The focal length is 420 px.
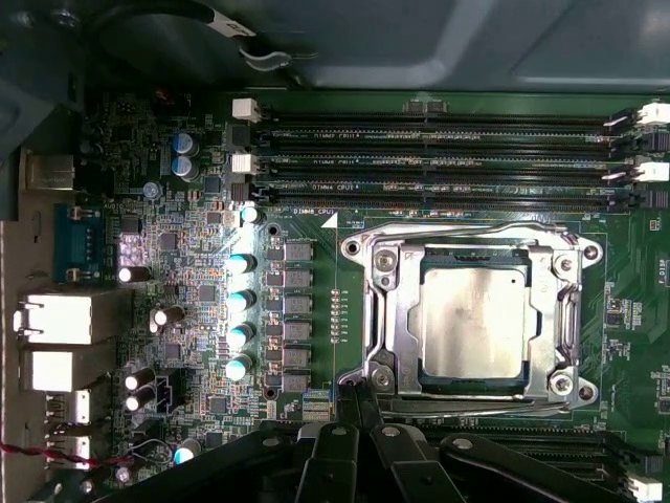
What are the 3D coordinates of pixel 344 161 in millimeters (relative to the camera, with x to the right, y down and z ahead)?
(5, -39, 165)

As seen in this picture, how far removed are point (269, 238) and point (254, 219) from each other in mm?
11

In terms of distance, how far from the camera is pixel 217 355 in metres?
0.17

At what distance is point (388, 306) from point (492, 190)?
0.06m

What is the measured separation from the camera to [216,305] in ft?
0.55

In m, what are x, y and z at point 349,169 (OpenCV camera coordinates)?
(0.006, -0.036, 0.164)

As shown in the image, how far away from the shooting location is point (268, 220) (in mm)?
167

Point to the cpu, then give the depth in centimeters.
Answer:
(473, 318), 15.7 centimeters

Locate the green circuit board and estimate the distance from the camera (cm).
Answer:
[315,236], 16.7 cm

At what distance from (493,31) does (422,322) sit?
0.10 meters

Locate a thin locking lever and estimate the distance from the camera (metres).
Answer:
(461, 230), 0.162 metres

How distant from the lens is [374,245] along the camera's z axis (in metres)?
0.16

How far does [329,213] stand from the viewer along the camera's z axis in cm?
16.6

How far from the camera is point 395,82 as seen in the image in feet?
0.53

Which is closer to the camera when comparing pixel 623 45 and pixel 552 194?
pixel 623 45

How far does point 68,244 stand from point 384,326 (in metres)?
0.13

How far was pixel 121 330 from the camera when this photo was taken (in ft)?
0.53

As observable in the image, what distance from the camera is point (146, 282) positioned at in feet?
0.56

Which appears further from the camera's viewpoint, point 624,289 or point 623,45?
point 624,289

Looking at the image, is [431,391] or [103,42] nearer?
[103,42]
